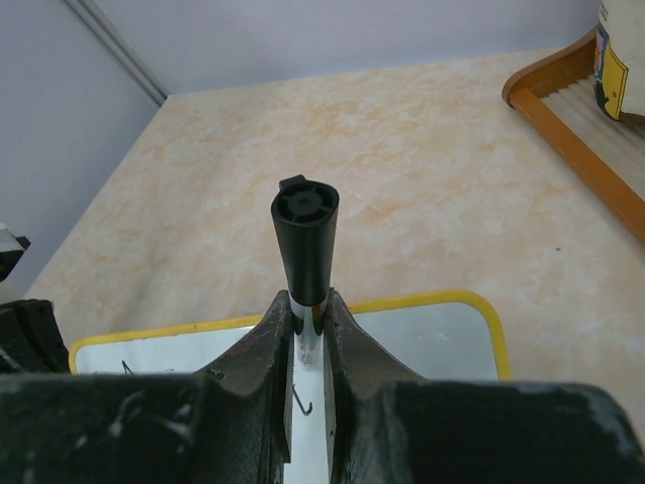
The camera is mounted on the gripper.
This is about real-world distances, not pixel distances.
As the crow flies, the spot at pixel x=85, y=45 to the spot at pixel x=407, y=221 is 0.70 metres.
From the lens, the spot at pixel x=85, y=45 is about 0.72 metres away.
The estimated depth of the spot at pixel x=497, y=27 from the camera is 0.48 metres.
